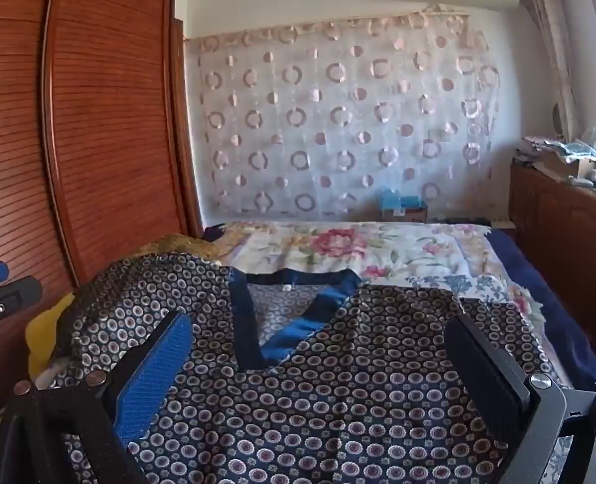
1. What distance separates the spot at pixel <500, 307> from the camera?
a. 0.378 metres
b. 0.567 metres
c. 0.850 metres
a
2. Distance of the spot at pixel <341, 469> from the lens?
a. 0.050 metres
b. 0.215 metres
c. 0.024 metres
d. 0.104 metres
b
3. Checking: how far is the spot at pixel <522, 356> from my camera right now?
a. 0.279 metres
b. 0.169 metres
a
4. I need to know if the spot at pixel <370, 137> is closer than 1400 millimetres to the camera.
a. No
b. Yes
a
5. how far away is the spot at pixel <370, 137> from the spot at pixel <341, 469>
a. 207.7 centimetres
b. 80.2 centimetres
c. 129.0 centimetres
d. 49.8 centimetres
a
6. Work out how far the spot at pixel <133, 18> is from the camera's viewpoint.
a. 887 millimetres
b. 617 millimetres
a
